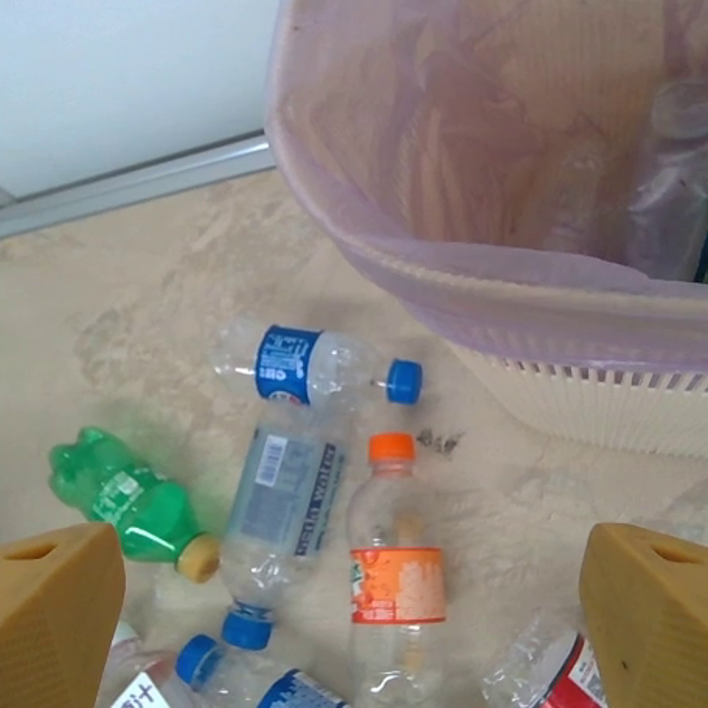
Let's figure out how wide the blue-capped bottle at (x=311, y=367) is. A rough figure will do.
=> ~52 millimetres
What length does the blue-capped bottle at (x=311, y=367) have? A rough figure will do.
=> ~161 millimetres
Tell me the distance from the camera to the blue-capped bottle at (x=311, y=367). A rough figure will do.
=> ~424 millimetres
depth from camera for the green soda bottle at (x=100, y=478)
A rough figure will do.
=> ~449 millimetres
